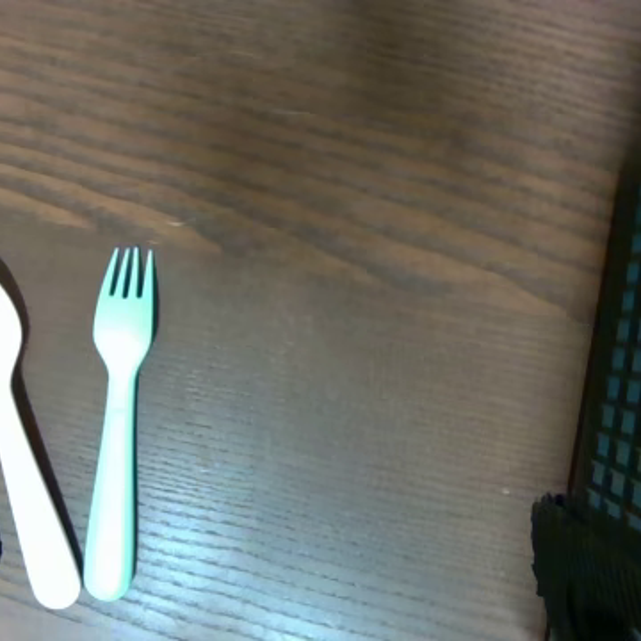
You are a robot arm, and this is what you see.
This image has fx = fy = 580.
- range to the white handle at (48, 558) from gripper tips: 0.205 metres
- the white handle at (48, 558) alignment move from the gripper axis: left: 0.094 metres, down: 0.140 metres
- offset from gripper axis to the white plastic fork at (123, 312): left: 0.059 metres, down: 0.037 metres
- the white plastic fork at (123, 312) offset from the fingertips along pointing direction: 0.161 metres
